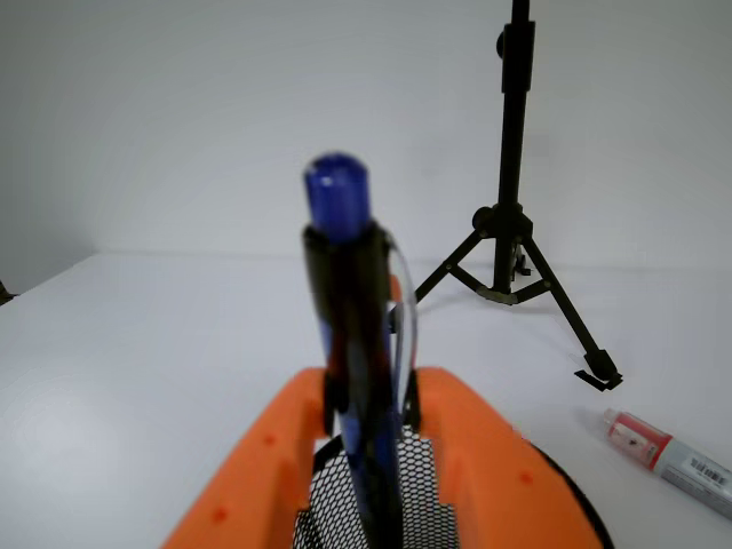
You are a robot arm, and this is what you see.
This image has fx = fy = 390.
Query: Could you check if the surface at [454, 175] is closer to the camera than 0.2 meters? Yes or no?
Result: no
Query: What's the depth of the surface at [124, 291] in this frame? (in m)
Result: 0.463
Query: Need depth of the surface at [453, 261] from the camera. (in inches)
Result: 12.6
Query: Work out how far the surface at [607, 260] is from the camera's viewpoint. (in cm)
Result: 39.8
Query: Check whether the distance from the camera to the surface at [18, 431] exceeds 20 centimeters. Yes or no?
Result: yes
